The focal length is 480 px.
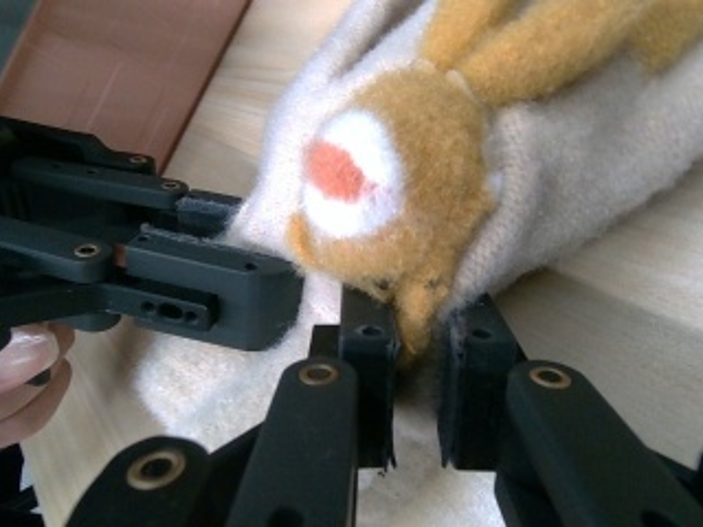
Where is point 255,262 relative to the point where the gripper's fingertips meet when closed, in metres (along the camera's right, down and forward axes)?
(-0.033, -0.007, 0.002)

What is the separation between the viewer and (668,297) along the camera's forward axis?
0.311ft

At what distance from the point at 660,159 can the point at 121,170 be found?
0.149 metres

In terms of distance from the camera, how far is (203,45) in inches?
8.86

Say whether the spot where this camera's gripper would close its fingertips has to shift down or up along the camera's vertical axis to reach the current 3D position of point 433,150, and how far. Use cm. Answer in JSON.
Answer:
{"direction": "up", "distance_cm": 2.4}

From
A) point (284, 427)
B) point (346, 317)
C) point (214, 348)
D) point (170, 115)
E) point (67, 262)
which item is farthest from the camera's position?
point (170, 115)

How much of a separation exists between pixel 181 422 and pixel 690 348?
129 millimetres

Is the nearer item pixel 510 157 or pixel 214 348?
pixel 510 157

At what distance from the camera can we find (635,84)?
7.8cm

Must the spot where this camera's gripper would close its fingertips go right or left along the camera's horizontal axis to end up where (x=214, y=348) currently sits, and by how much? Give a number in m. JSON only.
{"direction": "left", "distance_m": 0.046}

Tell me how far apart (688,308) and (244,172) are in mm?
160

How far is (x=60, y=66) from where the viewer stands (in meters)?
0.188

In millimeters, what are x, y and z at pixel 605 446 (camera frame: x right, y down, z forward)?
(28, 20, 52)

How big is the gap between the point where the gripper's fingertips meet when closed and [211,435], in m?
0.061

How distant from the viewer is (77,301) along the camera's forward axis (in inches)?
4.32

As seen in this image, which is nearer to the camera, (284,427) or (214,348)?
(284,427)

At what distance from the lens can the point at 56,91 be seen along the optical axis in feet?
0.626

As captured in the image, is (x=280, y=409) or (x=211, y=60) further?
(x=211, y=60)

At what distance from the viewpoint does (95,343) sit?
23.6cm

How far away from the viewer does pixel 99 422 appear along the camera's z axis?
21.2 cm

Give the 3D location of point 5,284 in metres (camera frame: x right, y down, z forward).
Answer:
(-0.077, 0.005, 0.106)

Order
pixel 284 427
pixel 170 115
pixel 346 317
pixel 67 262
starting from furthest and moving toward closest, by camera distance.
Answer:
pixel 170 115 > pixel 67 262 > pixel 346 317 > pixel 284 427

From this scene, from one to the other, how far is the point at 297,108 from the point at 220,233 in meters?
0.051

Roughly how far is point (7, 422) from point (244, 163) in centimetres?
12.6

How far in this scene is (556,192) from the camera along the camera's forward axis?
80 mm

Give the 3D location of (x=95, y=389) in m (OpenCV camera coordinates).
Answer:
(-0.120, 0.059, 0.223)

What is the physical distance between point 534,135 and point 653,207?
39 millimetres
